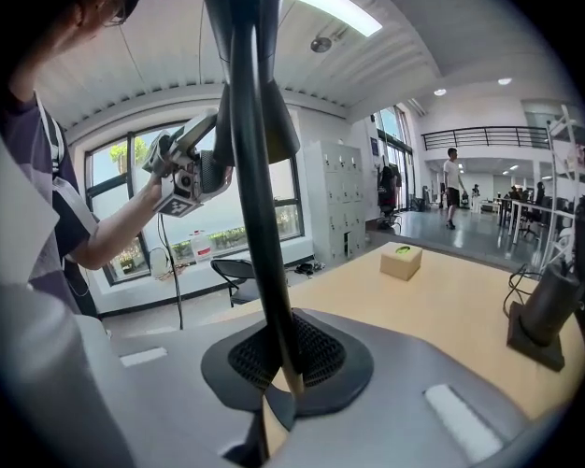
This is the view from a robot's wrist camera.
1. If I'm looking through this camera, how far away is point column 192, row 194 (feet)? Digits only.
0.7
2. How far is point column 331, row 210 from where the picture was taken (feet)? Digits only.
6.4
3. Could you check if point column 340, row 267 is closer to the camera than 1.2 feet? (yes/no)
No.
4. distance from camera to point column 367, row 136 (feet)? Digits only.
8.8
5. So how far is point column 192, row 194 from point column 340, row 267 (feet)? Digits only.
2.0
